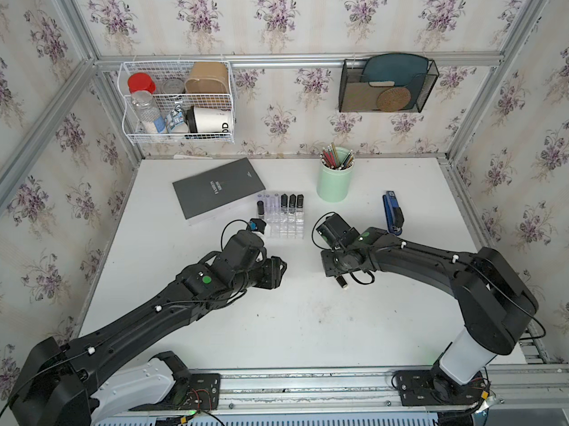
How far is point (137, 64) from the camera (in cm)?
93.7
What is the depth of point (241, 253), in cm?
59.1
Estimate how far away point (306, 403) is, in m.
0.734
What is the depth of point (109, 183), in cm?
109.4
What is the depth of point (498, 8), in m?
0.886
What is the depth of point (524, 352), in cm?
81.0
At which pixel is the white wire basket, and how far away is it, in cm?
(185, 99), 94.5 cm
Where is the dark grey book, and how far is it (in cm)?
(200, 193), 107.9 cm
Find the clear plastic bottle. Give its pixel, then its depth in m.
(147, 114), 0.929 m
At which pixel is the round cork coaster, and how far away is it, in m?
(390, 100), 0.994 m
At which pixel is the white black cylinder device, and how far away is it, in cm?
(199, 119), 93.6 cm
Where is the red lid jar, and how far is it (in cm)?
(136, 81), 93.0 cm
